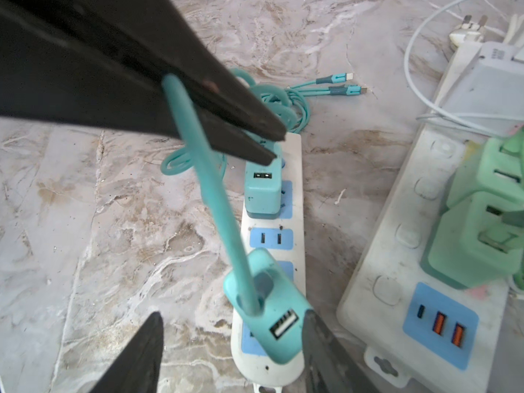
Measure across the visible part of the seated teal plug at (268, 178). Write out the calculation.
Real size ≈ 2.5 cm
Opposite edges: (245, 177), (282, 179)
Size in the image = √((282 − 245)² + (179 − 177)²) = 37 px
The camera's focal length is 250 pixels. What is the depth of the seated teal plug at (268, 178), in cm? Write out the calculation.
Depth = focal length × real size / size in the image = 250 × 2.5 / 37 = 16.9 cm
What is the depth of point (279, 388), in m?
0.170
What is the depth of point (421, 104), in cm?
26.7
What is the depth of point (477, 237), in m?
0.129
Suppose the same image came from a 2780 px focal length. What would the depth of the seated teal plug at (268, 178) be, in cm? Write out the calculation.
Depth = focal length × real size / size in the image = 2780 × 2.5 / 37 = 187.8 cm
